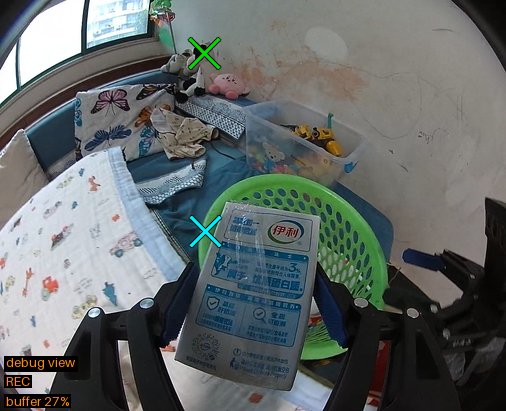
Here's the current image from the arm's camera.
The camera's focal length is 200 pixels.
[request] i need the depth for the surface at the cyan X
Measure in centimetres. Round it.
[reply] about 22cm
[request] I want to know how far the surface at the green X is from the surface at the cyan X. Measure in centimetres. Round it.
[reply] about 109cm
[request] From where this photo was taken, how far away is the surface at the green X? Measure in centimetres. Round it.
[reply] about 78cm
